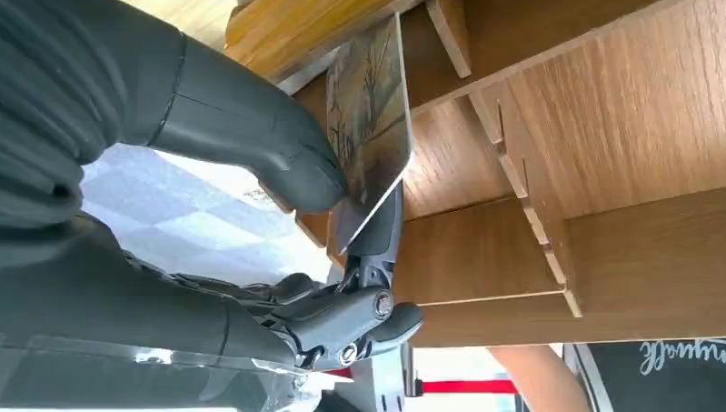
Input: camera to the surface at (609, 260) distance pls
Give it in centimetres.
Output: 20
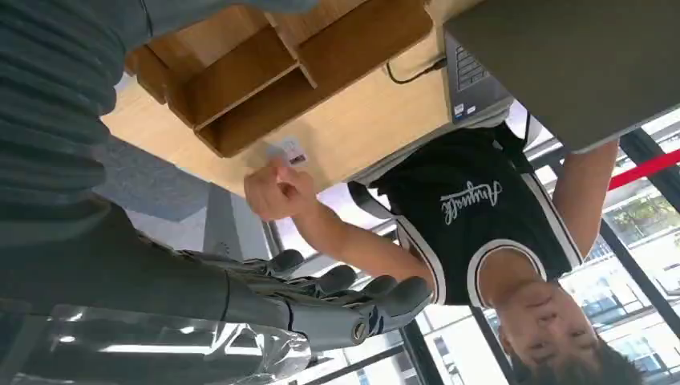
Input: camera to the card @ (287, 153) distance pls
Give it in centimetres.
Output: 56
